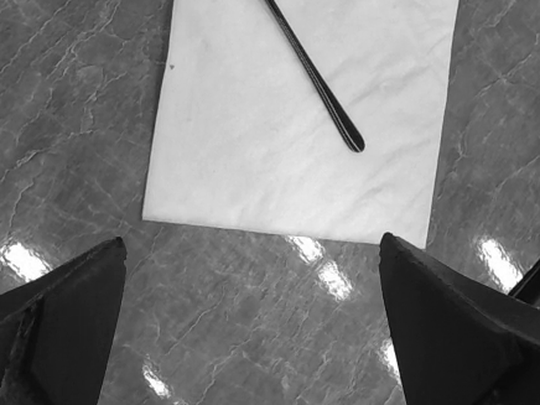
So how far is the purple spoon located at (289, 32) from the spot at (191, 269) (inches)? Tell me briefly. Estimated: 6.3 inches.
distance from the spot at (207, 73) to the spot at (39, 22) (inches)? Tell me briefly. 3.8 inches or so.
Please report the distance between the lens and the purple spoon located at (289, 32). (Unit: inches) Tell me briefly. That's 11.9 inches.
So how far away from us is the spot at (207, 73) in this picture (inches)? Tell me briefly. I'd estimate 11.4 inches.
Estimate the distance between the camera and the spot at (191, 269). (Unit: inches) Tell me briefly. The spot at (191, 269) sits about 11.7 inches away.
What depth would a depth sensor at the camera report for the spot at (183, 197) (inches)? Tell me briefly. Roughly 11.4 inches.
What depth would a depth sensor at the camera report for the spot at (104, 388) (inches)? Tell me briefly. The depth is 11.1 inches.
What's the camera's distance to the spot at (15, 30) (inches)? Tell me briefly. Maybe 9.9 inches.
